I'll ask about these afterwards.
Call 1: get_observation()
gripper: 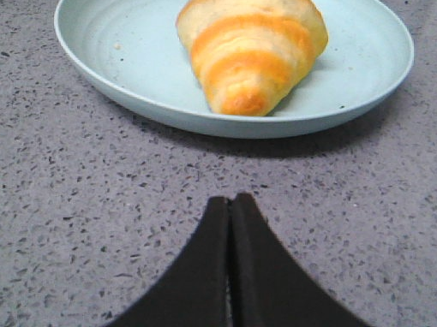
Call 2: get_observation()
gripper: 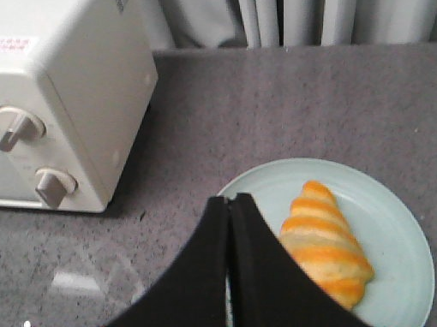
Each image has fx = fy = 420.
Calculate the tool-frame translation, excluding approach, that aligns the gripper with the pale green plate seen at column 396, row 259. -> right by 14.4 cm / down by 18.2 cm
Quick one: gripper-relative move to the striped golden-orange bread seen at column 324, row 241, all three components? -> right by 7.3 cm / down by 14.7 cm / forward by 18.3 cm
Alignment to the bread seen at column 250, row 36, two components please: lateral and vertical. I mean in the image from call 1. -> right by 0.8 cm / up by 3.4 cm
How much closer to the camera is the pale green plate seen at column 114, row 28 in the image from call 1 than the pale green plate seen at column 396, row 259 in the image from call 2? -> 10.7 cm
